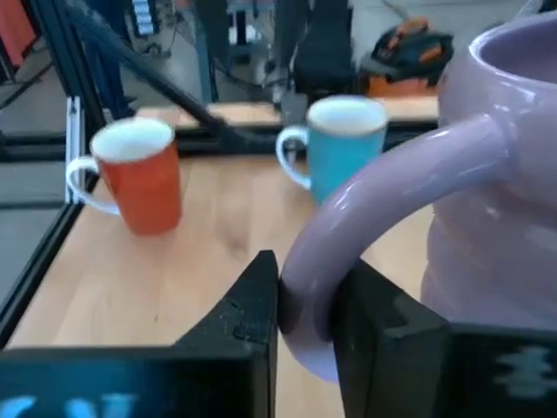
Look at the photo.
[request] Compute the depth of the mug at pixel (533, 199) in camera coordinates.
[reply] 7.7 centimetres
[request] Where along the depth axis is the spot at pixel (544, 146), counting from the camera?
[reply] 7.0 centimetres
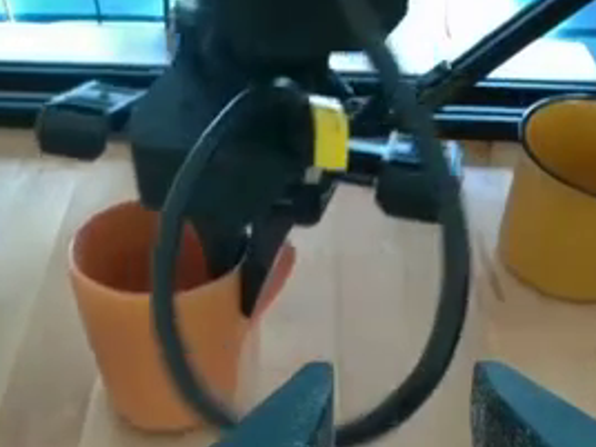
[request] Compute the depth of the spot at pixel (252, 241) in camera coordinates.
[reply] 32.7 centimetres
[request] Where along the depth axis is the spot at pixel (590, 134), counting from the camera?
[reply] 48.3 centimetres
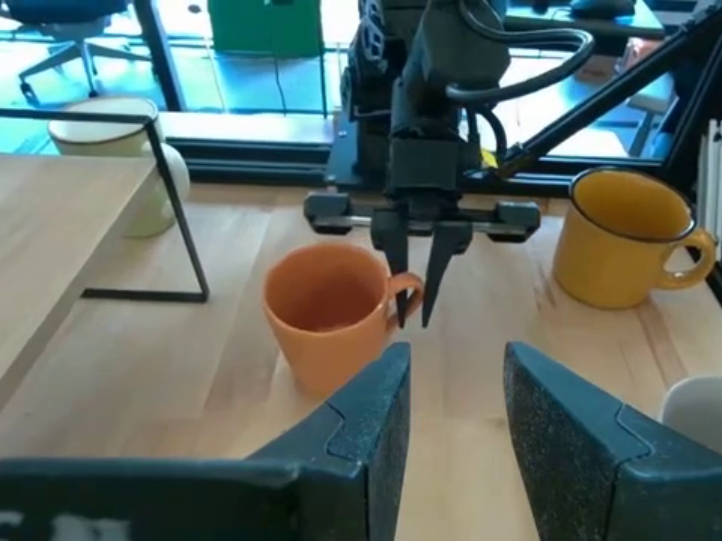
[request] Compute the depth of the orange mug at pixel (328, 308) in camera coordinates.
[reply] 41.5 centimetres
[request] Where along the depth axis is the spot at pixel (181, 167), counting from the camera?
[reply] 48.6 centimetres
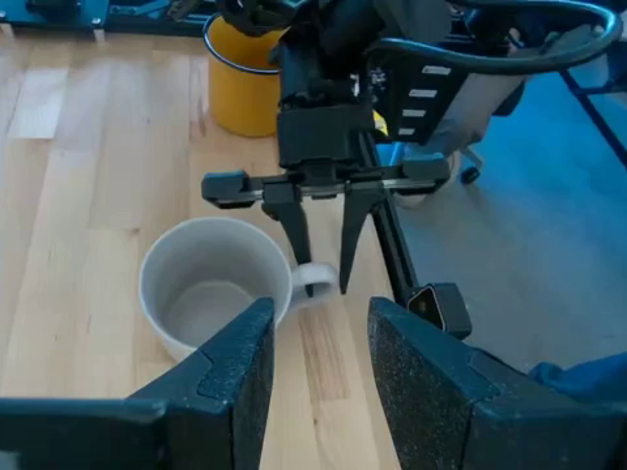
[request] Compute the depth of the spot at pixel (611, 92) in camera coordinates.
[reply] 237.1 centimetres
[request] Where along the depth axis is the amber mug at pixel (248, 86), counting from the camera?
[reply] 43.0 centimetres
